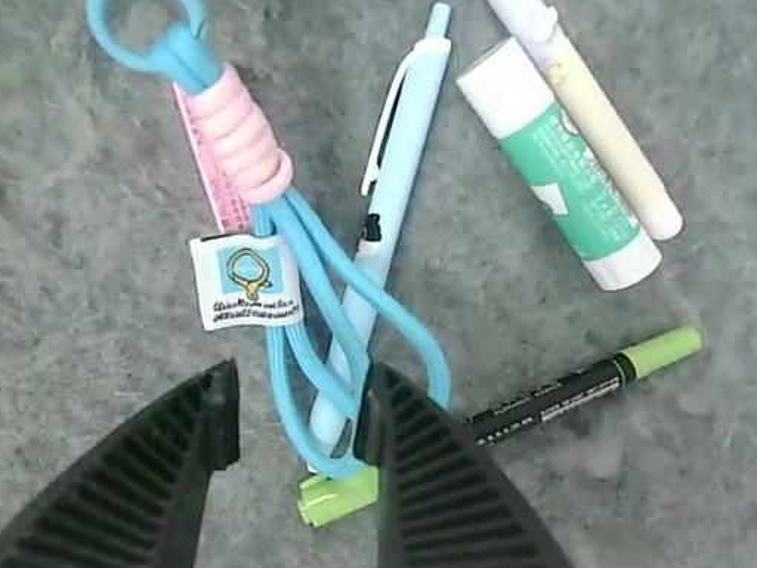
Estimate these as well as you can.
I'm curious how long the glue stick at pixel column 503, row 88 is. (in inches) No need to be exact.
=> Estimated 3 inches.
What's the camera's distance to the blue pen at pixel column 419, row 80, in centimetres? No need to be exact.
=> 20 centimetres, roughly.
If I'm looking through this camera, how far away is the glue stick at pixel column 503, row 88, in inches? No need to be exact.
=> About 8 inches from the camera.
